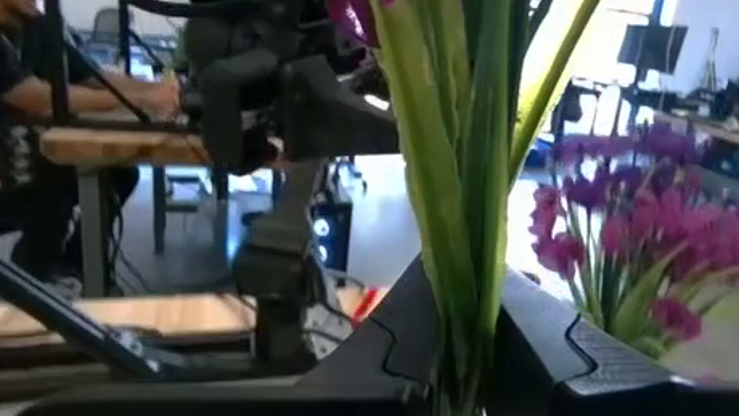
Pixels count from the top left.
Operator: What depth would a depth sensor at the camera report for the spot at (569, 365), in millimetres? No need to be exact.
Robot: 60
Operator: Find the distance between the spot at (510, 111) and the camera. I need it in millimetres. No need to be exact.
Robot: 77
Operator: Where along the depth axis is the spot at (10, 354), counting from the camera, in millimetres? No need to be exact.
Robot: 570
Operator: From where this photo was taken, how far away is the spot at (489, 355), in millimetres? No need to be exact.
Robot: 82
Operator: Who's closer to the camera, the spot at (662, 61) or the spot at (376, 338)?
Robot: spot at (376, 338)
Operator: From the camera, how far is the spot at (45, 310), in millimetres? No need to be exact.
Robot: 509
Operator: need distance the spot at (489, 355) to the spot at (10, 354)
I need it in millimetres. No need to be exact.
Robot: 635
